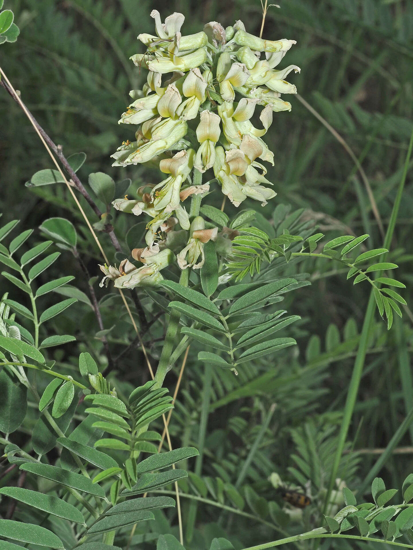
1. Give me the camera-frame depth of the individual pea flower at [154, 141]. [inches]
8.6
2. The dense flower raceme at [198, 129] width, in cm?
4.1
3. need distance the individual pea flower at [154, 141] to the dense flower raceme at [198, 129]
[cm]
1.3
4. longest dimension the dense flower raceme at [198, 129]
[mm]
74
